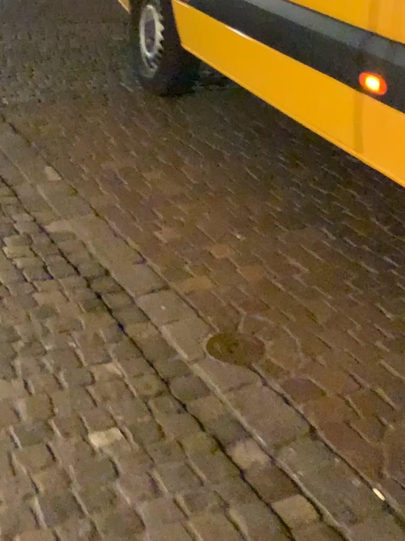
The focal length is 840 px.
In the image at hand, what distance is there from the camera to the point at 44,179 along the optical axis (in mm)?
3751

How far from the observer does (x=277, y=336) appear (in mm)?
2587

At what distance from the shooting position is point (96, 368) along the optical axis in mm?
2381

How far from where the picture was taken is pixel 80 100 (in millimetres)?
4865

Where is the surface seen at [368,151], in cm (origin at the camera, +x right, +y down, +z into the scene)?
(58, -42, 304)

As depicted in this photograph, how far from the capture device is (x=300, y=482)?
2.00m

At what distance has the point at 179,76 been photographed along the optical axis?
4.92m

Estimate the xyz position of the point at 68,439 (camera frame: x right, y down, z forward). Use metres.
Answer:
(-0.34, 0.42, 2.07)

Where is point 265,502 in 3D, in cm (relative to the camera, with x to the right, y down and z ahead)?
(15, 54, 193)

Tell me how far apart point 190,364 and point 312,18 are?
4.95 ft

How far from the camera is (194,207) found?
3.54 metres

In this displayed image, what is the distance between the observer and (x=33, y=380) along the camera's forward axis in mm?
2293

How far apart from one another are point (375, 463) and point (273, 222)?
4.92 feet

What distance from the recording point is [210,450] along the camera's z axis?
209 centimetres
